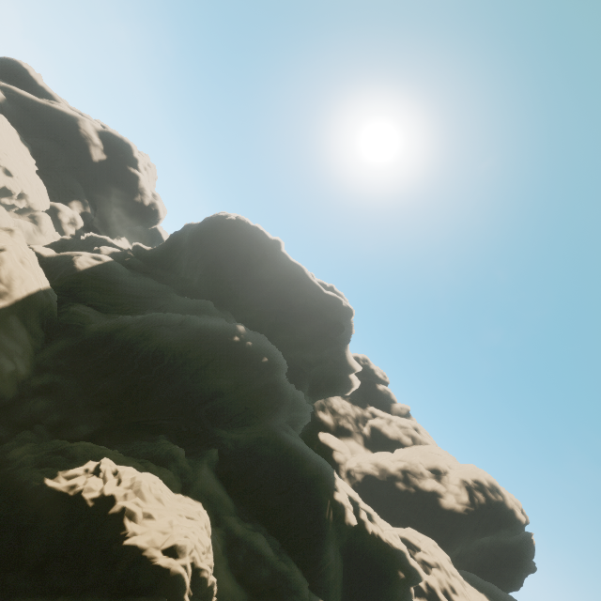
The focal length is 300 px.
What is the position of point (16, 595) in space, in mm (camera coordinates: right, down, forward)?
(-14268, 14834, 15094)

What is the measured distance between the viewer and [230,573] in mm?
22406

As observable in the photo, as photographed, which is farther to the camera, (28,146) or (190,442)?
(28,146)

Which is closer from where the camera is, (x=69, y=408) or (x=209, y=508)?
(x=209, y=508)

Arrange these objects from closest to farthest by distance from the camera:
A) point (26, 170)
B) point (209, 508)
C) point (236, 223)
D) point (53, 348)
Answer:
point (209, 508), point (53, 348), point (236, 223), point (26, 170)

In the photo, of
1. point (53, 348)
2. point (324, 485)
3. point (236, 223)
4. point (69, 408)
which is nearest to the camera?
point (69, 408)

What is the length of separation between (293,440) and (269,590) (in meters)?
13.6

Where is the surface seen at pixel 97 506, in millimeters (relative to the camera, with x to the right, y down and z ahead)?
(-11047, 11200, 16328)

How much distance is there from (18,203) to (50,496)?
76493 millimetres

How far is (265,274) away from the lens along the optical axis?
5744cm

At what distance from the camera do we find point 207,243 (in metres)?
57.3

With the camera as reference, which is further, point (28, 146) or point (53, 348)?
point (28, 146)

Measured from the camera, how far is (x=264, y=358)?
35.2 m

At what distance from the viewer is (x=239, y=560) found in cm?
2395

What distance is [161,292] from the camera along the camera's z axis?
50.0 m

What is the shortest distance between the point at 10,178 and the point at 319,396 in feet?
268

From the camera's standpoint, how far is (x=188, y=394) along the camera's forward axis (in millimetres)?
33125

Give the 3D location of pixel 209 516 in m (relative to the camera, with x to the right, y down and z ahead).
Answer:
(-7.54, 17.94, 25.02)

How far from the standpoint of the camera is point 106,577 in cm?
1557

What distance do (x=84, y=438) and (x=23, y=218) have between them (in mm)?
69134

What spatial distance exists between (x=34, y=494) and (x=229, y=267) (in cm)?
4208

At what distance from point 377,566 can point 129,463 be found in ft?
110

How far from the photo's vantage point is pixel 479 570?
75.0 metres
